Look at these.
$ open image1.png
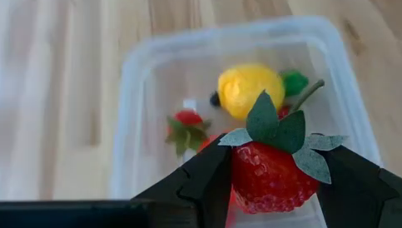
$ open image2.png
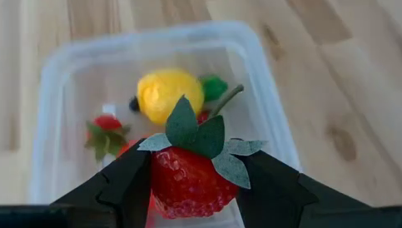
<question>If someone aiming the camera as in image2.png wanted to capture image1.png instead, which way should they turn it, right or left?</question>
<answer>Left.</answer>
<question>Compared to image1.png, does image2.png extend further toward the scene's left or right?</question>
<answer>Right.</answer>
